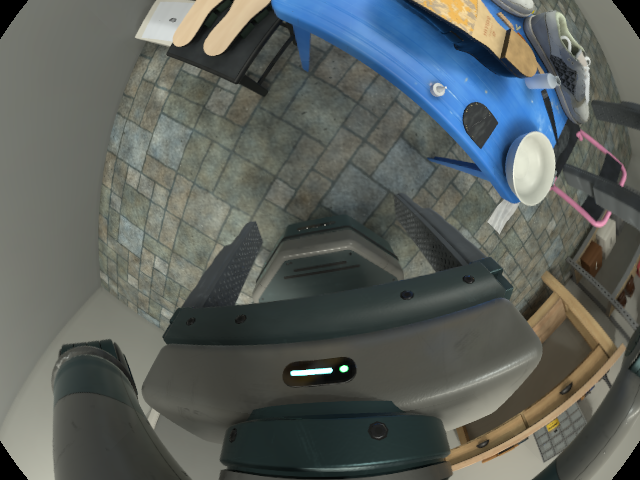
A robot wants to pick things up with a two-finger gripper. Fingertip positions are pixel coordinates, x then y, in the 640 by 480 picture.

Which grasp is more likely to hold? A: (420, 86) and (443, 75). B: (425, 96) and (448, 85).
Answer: B

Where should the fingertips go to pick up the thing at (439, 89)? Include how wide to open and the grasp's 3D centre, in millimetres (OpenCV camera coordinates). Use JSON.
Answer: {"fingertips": [[432, 77], [441, 102]], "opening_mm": 44, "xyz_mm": [191, -245, 280]}

